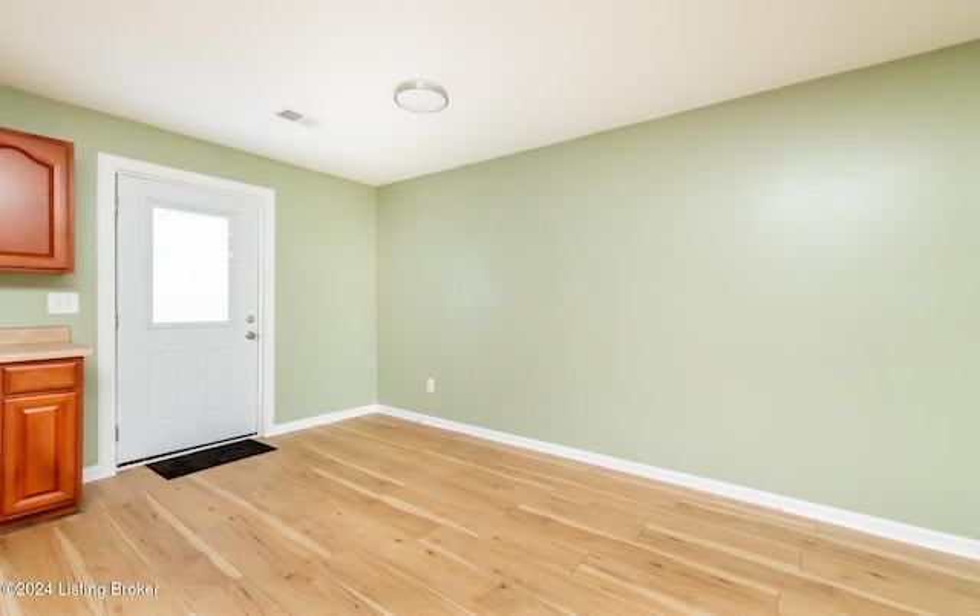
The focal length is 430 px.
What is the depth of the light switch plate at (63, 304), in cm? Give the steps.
Edge pixels: (47, 303), (79, 303)
Real size ≈ 20.7 cm
Size in pixels = 79 - 47 = 32 px
Depth = focal length · real size / size in pixels = 430 · 20.7 / 32 = 278.2 cm
